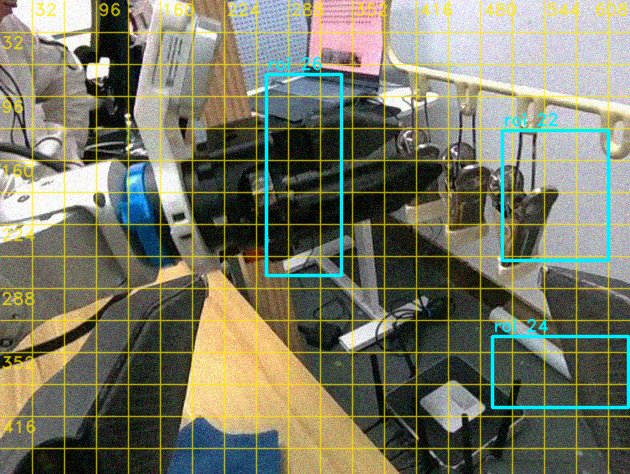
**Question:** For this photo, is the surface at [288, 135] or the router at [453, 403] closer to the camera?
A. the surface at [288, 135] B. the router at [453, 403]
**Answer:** A

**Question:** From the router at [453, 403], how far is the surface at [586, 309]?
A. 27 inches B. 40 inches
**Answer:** B

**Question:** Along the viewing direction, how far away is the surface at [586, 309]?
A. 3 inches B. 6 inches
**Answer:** A

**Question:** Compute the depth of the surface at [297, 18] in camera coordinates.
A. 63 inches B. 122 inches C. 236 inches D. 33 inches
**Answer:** A

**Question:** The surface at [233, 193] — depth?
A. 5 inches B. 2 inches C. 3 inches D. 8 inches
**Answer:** D

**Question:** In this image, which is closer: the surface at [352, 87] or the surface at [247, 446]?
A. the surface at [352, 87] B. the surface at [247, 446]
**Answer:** B

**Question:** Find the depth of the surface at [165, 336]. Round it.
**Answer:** 3 inches

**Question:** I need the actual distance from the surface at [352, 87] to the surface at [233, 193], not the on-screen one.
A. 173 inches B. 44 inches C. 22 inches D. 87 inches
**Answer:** B

